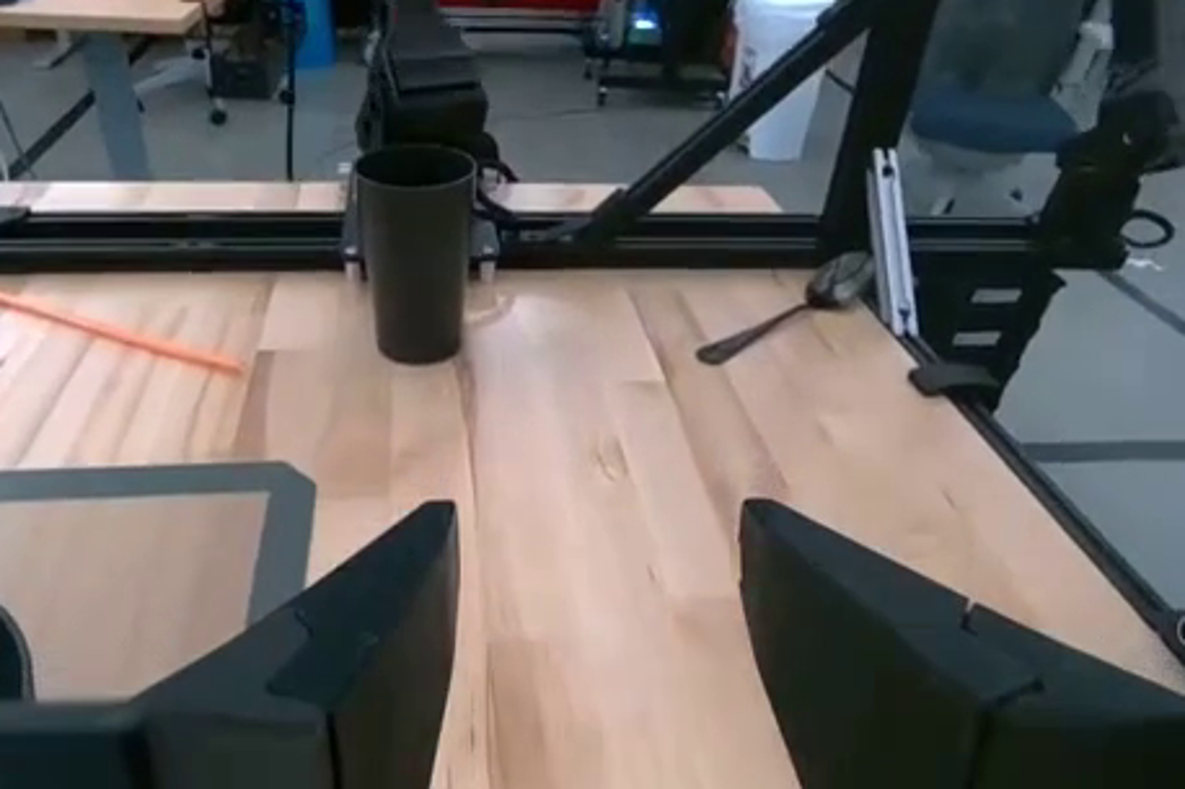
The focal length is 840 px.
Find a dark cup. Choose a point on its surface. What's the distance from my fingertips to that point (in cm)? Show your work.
Where the fingertips would meet: at (607, 545), depth ≈ 11.0 cm
Dark cup: at (415, 252), depth ≈ 53.0 cm
Forward = object depth - fingertip depth = 53.0 - 11.0 = 42.0 cm
Right of the fingertips ≈ -8.2 cm
Down from the fingertips ≈ -11.2 cm
Total distance = √(forward² + right² + down²) = √(42.0² + (-8.2)² + (-11.2)²) = 44.2 cm
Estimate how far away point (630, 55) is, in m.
3.879
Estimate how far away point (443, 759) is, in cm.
34.3
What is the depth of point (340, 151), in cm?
302.9
